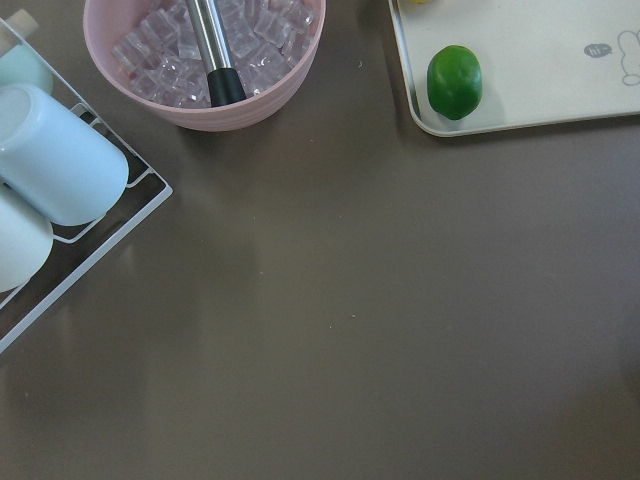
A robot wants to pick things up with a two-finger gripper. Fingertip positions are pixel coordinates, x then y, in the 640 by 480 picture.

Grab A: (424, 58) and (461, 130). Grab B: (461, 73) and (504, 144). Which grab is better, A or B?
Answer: A

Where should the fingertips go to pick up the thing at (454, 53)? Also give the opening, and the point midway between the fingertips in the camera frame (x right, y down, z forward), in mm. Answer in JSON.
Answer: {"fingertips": [[413, 91], [485, 90]], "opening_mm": 68, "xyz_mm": [124, -145, 445]}

